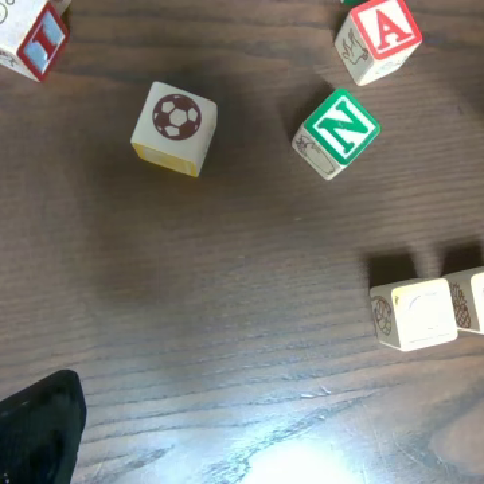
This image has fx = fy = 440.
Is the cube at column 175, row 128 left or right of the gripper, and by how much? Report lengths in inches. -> 2.0 in to the left.
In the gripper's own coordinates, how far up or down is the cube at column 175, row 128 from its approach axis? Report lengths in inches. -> 1.3 in up.
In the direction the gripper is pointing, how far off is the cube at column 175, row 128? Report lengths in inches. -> Approx. 4.9 in.
